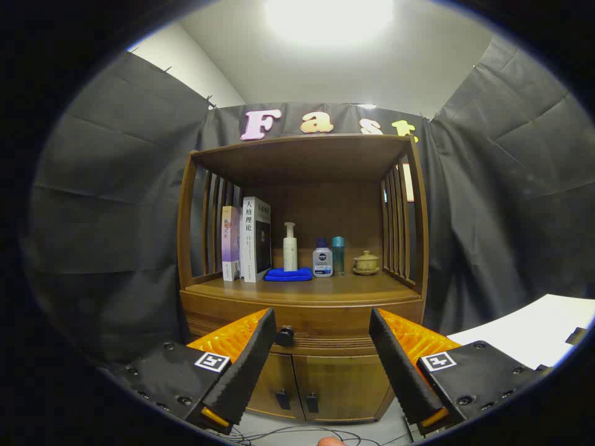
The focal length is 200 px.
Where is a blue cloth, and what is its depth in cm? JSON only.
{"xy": [289, 274], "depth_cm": 57.1}
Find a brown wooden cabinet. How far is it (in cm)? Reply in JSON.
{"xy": [304, 297], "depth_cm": 40.9}
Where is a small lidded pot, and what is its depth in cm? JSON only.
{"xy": [365, 262], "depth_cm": 63.5}
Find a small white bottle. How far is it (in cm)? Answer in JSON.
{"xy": [322, 258], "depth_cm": 62.7}
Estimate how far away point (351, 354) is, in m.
0.339
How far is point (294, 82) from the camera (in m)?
2.151
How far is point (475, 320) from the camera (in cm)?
75.1
